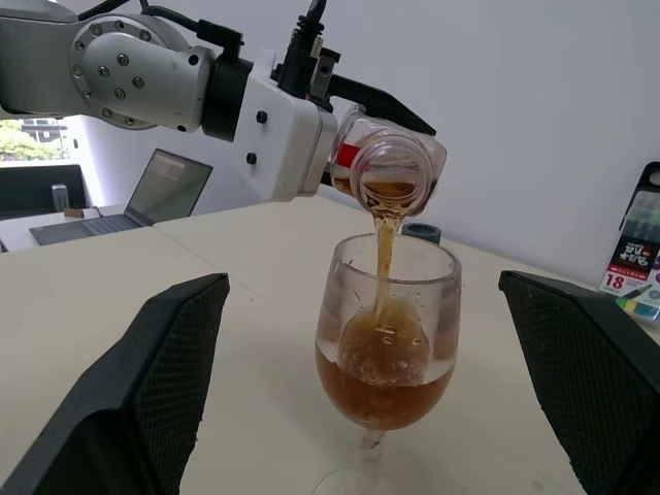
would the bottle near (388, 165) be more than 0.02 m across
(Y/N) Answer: Y
